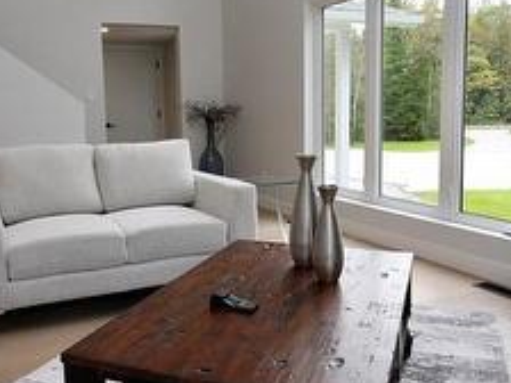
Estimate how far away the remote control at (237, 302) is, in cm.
155.5
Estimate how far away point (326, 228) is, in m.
1.758
